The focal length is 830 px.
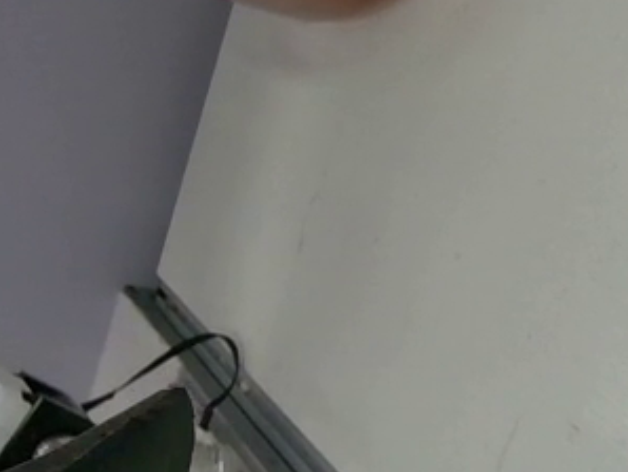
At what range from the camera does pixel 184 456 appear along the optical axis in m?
0.149

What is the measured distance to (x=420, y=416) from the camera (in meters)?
0.467

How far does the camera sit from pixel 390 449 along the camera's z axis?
0.485 meters

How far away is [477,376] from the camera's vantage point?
433 millimetres

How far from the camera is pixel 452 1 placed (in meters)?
0.518

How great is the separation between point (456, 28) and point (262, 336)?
27.7 cm

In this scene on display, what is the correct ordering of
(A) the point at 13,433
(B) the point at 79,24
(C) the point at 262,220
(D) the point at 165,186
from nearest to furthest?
1. (A) the point at 13,433
2. (C) the point at 262,220
3. (B) the point at 79,24
4. (D) the point at 165,186

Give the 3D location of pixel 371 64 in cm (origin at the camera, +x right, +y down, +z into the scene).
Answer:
(4.2, -12.0, 58.6)

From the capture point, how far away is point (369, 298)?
532 millimetres

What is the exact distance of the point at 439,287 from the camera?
47.4 centimetres

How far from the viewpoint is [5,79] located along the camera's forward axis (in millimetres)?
805

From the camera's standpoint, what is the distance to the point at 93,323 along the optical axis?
91.3 cm

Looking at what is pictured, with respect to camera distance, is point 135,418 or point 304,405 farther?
point 304,405

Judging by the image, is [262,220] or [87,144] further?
[87,144]

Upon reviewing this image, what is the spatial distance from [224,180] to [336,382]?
0.890 ft

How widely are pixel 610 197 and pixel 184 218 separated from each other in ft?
1.705

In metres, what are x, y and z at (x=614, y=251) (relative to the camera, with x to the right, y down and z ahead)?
(0.139, 0.007, 0.369)

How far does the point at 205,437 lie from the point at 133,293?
0.271m

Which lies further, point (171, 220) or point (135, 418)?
point (171, 220)

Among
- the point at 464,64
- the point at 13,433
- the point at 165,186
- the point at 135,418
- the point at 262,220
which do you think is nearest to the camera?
the point at 135,418

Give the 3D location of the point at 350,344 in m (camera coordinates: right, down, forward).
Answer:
(0.025, 0.071, 0.541)

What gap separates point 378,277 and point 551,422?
176mm

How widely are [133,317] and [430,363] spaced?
18.23 inches
